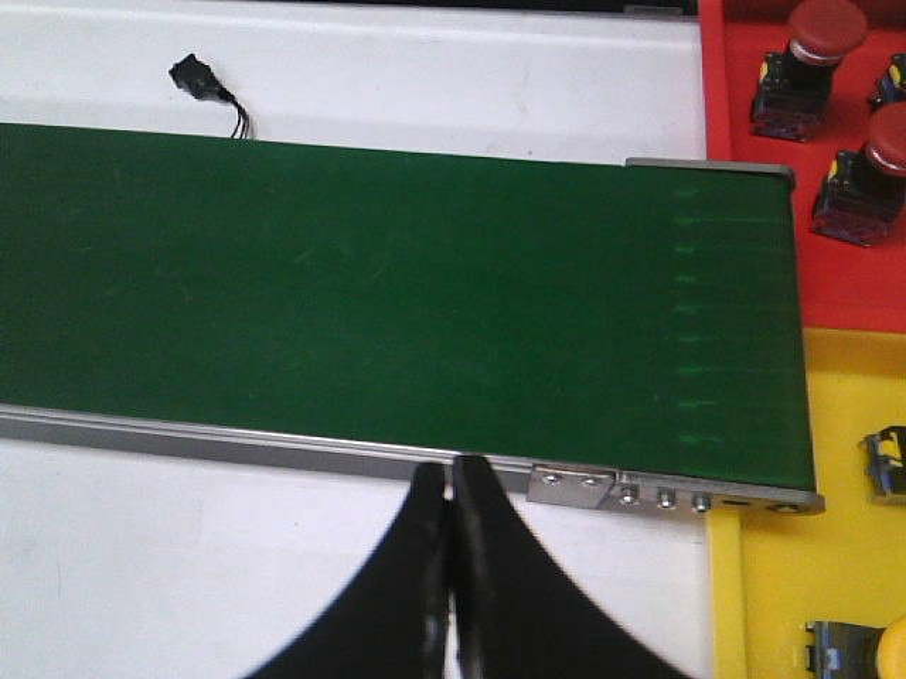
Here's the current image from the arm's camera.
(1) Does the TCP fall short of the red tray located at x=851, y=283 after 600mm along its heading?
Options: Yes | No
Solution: No
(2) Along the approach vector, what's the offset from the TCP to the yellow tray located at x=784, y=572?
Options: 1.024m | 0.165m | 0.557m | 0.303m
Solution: 0.165m
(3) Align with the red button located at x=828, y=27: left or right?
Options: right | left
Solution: right
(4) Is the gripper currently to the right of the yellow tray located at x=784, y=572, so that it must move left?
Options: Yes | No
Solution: No
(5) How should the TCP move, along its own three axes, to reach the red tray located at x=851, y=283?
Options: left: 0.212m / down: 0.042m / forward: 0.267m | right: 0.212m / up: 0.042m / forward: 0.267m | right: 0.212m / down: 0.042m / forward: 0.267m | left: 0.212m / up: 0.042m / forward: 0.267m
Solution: right: 0.212m / down: 0.042m / forward: 0.267m
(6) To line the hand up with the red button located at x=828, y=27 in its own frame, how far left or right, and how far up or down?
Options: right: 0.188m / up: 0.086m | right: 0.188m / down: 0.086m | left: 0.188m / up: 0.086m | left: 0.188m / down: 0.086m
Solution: right: 0.188m / up: 0.086m
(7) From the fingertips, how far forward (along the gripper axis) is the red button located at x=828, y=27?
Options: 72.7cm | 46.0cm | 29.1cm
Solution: 29.1cm
